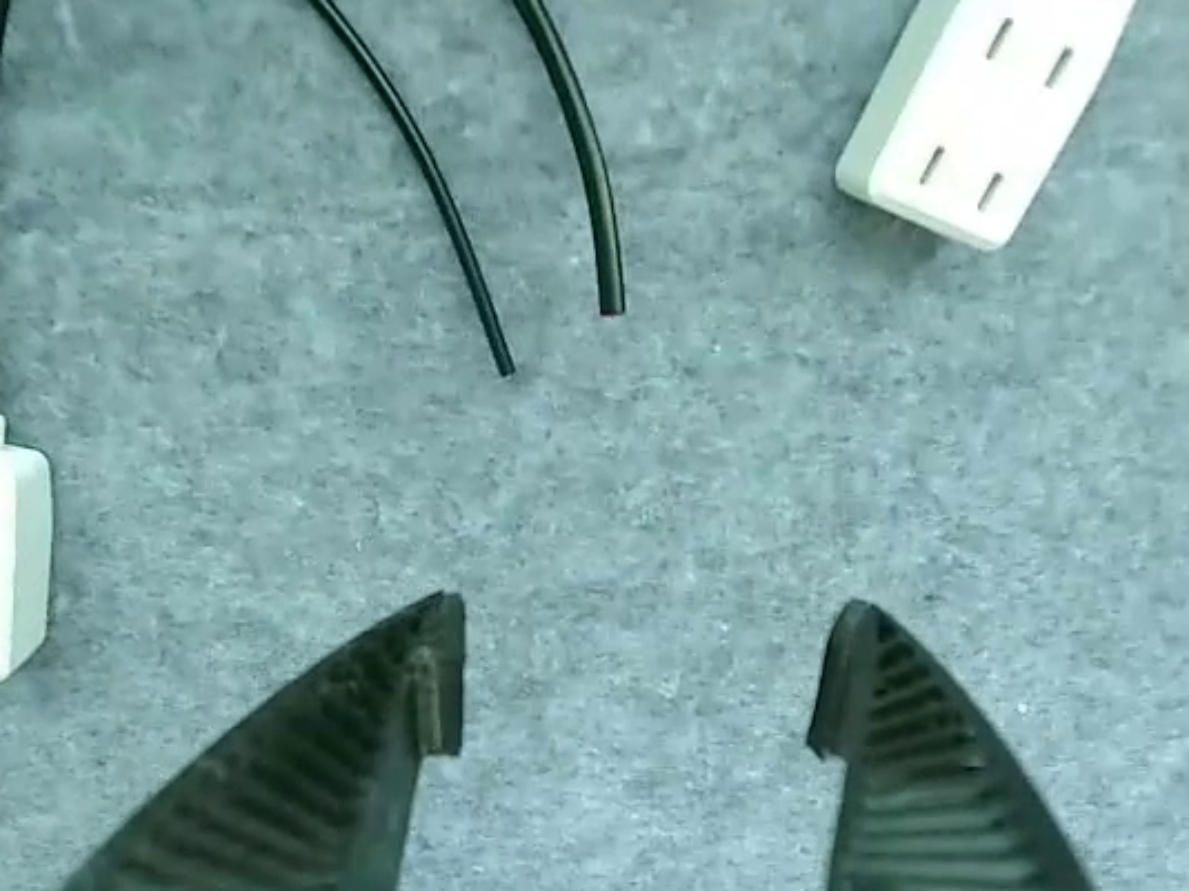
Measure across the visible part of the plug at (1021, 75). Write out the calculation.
Actual size ≈ 3.3 cm
Edge pixels: (909, 19), (1084, 106)
Size in the image = √((1084 − 909)² + (106 − 19)²) = 195 px
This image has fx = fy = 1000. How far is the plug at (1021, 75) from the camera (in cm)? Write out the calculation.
Depth = focal length × actual size ÷ size in the image = 1000 × 3.3 ÷ 195 = 16.9 cm
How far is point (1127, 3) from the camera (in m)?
0.166
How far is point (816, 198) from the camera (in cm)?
19.6
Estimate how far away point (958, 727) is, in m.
0.100
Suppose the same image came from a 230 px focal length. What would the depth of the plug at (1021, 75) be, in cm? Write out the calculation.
Depth = focal length × actual size ÷ size in the image = 230 × 3.3 ÷ 195 = 3.9 cm
